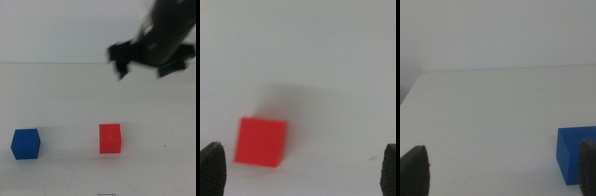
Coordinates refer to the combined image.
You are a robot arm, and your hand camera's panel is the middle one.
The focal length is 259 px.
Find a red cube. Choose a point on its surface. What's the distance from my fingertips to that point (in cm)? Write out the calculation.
Where the fingertips would meet: pixel (302, 164), depth: about 11.9 cm
Red cube: pixel (260, 141), depth: about 26.0 cm
Forward = object depth - fingertip depth = 26.0 - 11.9 = 14.1 cm
Right of the fingertips: about -3.4 cm
Down from the fingertips: about 1.6 cm
Straight-line distance = sqrt(forward^2 + right^2 + down^2) = sqrt(14.1^2 + (-3.4)^2 + 1.6^2) = 14.6 cm
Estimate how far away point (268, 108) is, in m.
0.333
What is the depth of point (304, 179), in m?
0.320
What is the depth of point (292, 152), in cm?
32.5
